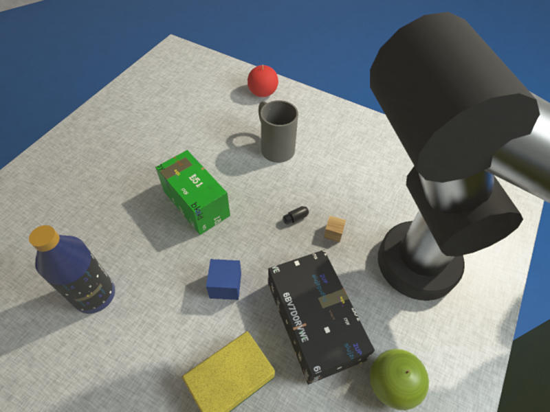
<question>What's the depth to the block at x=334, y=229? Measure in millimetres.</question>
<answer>682 mm</answer>
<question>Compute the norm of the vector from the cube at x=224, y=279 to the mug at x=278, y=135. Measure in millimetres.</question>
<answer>286 mm</answer>
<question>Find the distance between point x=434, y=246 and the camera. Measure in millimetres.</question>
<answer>561 mm</answer>
